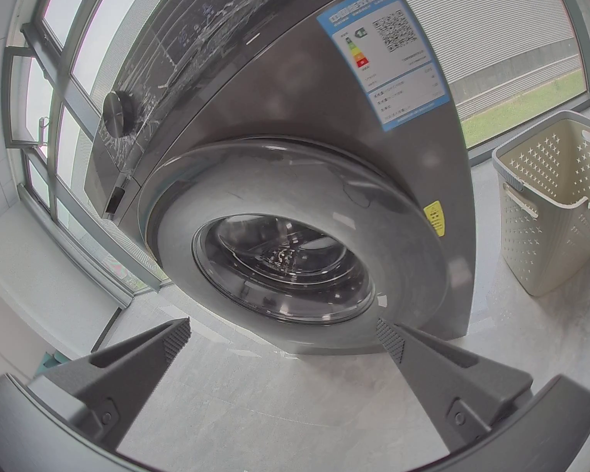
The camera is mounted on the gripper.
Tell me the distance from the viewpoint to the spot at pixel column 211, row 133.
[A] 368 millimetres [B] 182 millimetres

B

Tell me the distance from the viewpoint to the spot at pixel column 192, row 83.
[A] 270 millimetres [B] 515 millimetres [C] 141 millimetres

C

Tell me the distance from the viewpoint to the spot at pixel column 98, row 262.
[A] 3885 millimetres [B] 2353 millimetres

B

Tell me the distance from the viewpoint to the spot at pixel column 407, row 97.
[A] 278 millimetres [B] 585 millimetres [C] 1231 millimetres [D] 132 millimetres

D

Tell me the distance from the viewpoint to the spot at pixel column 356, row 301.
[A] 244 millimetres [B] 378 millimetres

B

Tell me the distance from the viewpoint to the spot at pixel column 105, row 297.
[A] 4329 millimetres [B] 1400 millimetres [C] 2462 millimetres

C

